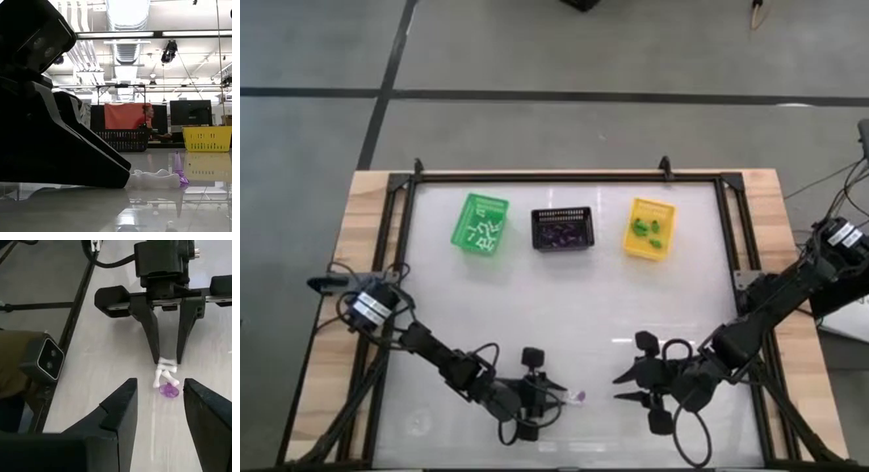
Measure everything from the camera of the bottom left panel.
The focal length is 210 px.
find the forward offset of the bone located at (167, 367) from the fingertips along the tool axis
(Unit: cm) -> 14.6 centimeters ahead.
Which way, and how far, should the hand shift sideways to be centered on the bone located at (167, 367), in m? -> 0.017 meters to the right to line up with the bone located at (167, 367).
